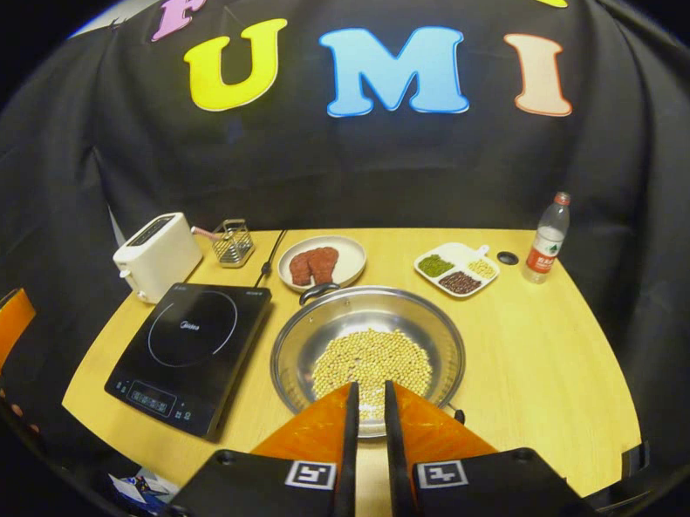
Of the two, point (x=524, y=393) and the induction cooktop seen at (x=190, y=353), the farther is the induction cooktop seen at (x=190, y=353).
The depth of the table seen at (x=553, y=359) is 340 mm.
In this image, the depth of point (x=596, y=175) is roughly 516 mm.
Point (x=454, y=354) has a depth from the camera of 327 mm.
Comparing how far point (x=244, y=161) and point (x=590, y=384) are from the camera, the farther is point (x=244, y=161).
